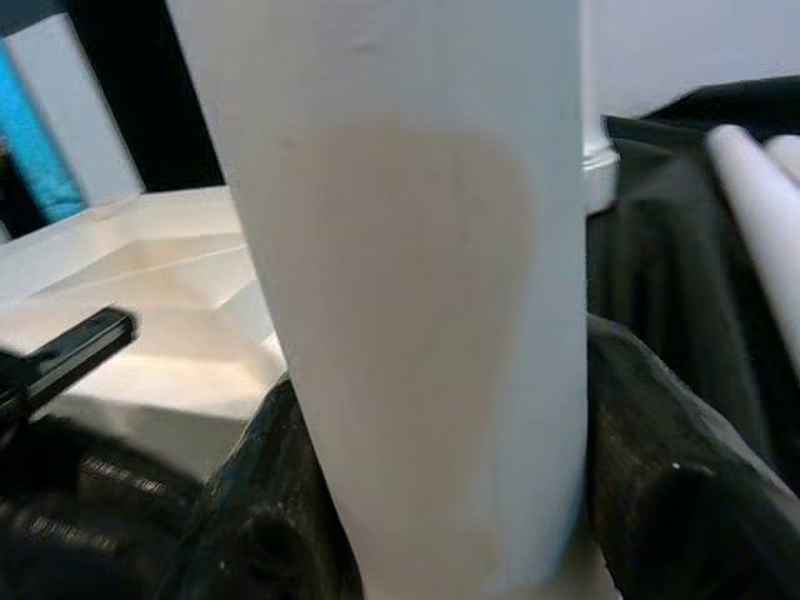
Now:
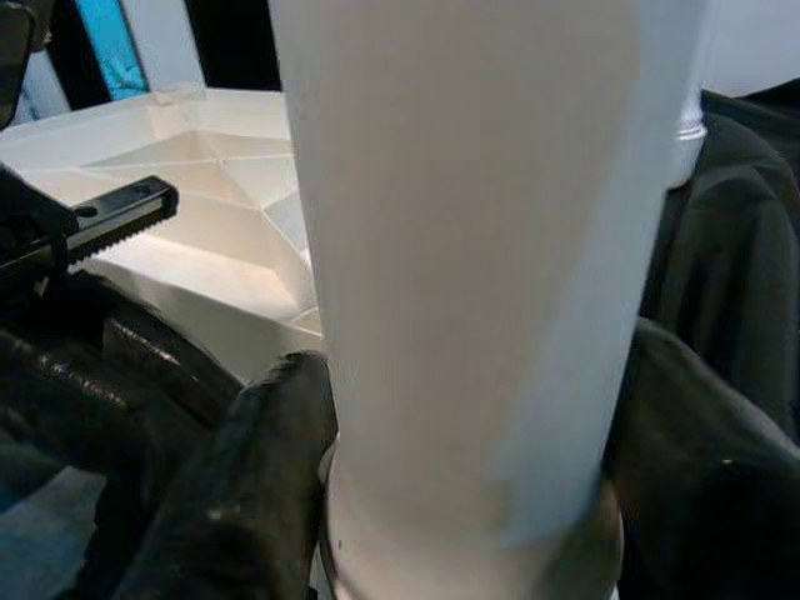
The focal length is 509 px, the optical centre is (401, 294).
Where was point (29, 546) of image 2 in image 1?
out of view
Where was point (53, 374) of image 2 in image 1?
moved
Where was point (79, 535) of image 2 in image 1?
out of view
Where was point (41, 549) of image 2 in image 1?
out of view
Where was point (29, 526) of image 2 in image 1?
out of view
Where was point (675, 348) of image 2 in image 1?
on the gripper
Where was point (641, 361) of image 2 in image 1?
on the gripper
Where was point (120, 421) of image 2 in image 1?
moved
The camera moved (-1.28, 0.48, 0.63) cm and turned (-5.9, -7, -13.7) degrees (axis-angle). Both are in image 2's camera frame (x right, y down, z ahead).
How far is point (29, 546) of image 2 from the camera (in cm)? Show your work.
Match in image 1: out of view, so can't triangulate
Depth by eye ≈ 16.6 cm
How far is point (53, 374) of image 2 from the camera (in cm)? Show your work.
Match in image 1: it moved, so can't triangulate
Depth by eye ≈ 11.1 cm
